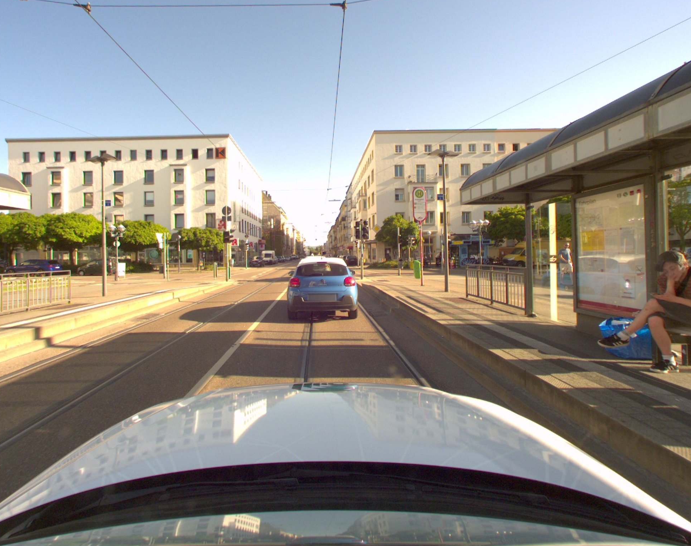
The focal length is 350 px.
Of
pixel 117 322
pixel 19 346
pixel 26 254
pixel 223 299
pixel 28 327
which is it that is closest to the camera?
pixel 19 346

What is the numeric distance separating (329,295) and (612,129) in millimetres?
5577

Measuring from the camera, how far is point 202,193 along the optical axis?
147 ft

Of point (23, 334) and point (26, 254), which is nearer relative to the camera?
point (23, 334)

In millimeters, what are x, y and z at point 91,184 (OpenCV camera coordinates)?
(-34580, -11795, 43388)

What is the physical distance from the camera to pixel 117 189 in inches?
1725

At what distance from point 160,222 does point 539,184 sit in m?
47.7

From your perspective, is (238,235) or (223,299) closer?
(223,299)

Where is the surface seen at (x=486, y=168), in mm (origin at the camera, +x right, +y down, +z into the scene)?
(2460, -1846, 6280)

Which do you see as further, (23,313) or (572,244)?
(23,313)

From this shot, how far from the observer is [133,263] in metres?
37.5

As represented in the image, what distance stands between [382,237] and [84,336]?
116ft

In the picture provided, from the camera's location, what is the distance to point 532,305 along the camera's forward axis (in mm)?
8735

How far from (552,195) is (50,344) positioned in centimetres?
928

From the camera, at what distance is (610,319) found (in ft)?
15.0

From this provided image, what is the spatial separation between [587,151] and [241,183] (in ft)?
178

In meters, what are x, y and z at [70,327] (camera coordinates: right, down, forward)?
(-5.56, 1.08, 6.58)

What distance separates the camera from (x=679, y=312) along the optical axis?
3.84 m

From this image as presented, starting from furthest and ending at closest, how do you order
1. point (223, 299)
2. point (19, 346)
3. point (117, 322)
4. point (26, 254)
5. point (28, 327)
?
point (26, 254), point (223, 299), point (117, 322), point (28, 327), point (19, 346)

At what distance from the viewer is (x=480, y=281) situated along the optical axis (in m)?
9.24

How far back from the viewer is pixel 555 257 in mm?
6603

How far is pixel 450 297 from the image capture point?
31.9 feet

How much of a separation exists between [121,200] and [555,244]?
57.9 m
